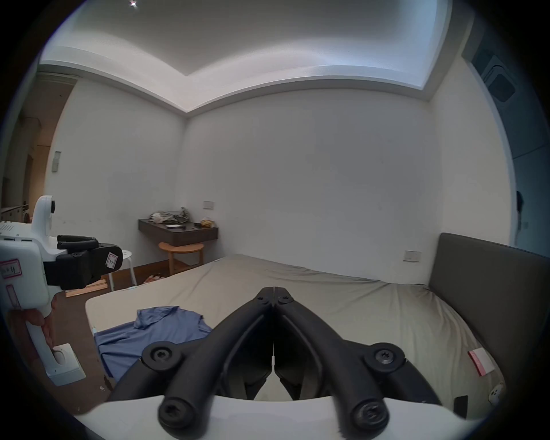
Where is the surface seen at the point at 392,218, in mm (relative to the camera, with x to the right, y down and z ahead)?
(998, -19, 1151)

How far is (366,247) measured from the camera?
1.246m

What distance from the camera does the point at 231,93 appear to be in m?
1.561

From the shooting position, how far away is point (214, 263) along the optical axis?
136.2 centimetres

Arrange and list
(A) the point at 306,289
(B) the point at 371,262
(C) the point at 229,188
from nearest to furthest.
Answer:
1. (A) the point at 306,289
2. (B) the point at 371,262
3. (C) the point at 229,188

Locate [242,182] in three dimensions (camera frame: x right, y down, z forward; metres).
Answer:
(-0.344, -0.399, 1.682)

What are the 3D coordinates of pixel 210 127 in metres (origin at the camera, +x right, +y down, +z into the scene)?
(-0.881, -1.273, 1.875)

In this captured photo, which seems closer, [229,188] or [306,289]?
[306,289]

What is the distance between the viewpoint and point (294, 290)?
1020mm

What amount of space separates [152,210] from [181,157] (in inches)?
35.54

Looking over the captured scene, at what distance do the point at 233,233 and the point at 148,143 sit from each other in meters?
1.711

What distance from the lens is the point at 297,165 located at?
1.455m

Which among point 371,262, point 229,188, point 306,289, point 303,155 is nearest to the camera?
point 306,289

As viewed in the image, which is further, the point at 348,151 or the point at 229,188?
the point at 229,188

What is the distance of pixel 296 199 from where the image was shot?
4.827 ft

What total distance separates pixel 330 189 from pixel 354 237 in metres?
0.465

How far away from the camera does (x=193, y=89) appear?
1598mm

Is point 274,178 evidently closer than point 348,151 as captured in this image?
No

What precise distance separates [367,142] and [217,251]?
6.467ft

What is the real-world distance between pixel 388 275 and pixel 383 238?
1.136 ft

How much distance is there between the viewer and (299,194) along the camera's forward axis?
1458 millimetres

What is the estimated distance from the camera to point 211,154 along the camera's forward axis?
1.855 metres

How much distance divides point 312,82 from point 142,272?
3.092 metres
